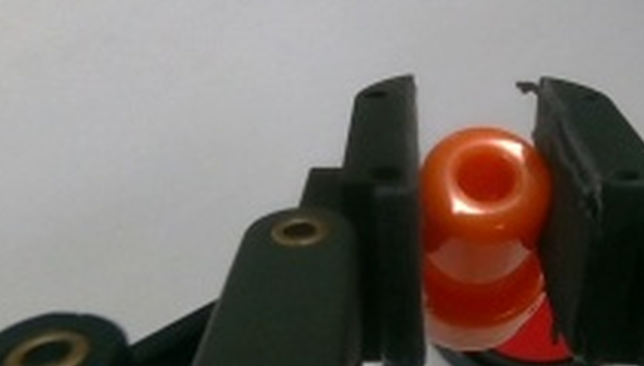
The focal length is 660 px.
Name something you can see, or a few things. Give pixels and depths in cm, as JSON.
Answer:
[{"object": "glossy orange plastic stamp", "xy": [483, 233], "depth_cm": 9.5}]

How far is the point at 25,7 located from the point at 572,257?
27.8 centimetres

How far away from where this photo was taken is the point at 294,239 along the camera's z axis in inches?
3.00

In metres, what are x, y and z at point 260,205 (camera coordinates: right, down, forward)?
(-0.020, 0.008, 0.237)

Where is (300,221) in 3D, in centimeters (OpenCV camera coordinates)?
(-0.2, 0.5, 8.0)

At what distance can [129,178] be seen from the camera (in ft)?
0.799

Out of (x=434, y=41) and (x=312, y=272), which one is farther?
(x=434, y=41)

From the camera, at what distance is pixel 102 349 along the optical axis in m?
0.064

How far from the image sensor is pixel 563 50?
299mm

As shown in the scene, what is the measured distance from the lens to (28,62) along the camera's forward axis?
0.279 meters

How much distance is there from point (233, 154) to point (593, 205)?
18.5 centimetres

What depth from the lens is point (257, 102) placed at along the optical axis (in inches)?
10.60

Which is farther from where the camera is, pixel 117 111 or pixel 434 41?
pixel 434 41

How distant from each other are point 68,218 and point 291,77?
0.330ft

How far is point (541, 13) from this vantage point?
31.5cm

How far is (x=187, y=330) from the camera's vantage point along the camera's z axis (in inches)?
3.17

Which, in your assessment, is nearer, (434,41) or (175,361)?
(175,361)
